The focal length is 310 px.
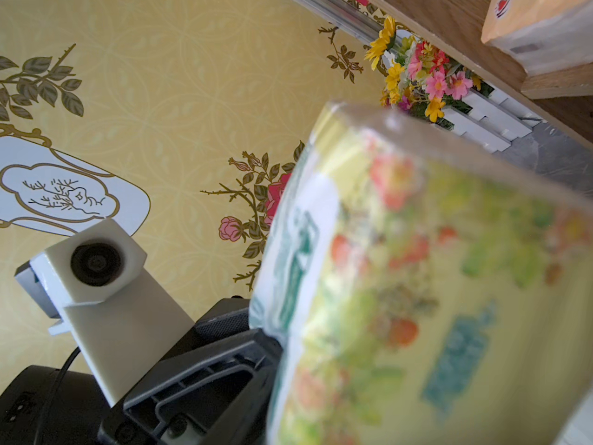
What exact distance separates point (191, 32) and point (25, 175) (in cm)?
37.4

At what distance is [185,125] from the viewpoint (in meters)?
0.682

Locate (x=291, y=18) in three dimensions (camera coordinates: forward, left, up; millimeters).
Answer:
(719, 6, 438)

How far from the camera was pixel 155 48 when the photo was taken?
0.672 metres

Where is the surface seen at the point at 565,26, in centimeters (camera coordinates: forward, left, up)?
(11.5, -12.0, 8.3)

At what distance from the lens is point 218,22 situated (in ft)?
2.271

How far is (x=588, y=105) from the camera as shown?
18.8 cm

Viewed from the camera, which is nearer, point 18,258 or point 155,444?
point 155,444

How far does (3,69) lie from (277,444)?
795mm

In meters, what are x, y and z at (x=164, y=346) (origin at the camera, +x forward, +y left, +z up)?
(0.188, 0.066, -0.060)

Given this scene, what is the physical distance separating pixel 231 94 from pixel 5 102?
352mm

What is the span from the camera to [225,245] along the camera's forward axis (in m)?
0.693

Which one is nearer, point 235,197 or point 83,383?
point 83,383

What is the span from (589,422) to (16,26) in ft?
3.004

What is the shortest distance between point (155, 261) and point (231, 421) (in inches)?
25.18

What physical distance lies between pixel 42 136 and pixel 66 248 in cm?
58.6

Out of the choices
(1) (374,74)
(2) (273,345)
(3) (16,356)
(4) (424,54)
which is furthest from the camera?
(1) (374,74)

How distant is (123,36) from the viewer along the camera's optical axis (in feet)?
2.173

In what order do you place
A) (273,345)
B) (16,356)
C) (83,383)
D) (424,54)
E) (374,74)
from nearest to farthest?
1. (273,345)
2. (83,383)
3. (424,54)
4. (16,356)
5. (374,74)

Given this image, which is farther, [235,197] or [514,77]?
[235,197]

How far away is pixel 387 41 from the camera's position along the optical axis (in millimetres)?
407

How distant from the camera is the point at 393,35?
401mm

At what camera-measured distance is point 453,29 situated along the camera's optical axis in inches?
6.69
